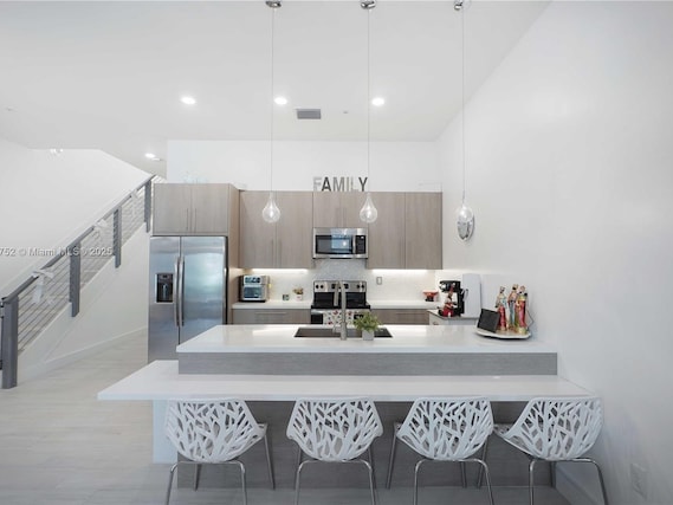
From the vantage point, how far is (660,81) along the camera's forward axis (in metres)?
1.68

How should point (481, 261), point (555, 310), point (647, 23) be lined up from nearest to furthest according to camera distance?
1. point (647, 23)
2. point (555, 310)
3. point (481, 261)

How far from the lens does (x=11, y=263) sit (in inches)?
207

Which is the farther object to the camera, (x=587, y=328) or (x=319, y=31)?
(x=319, y=31)

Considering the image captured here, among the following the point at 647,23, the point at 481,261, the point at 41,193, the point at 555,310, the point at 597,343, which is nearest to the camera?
the point at 647,23

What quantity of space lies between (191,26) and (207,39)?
0.55 ft

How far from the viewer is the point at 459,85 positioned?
3.64m

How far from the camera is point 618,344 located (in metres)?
1.96

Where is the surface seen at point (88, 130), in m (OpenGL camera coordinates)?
(-3.20, 1.57, -4.82)

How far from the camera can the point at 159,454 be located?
2.74m

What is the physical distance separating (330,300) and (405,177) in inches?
81.2

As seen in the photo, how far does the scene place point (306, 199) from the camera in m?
5.07

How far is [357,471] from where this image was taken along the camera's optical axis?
2448mm

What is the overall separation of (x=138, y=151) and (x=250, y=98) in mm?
2751

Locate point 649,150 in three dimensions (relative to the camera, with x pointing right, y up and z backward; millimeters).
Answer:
(1475, 478, -1738)

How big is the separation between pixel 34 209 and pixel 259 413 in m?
5.43

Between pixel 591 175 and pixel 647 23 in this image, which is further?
pixel 591 175

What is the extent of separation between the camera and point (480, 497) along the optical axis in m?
2.34

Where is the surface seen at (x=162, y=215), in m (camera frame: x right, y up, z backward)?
(-2.16, 0.46, -4.66)

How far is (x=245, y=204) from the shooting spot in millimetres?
5085

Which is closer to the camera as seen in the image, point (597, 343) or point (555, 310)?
point (597, 343)

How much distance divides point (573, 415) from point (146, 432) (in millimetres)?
3212

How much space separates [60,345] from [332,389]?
477 centimetres
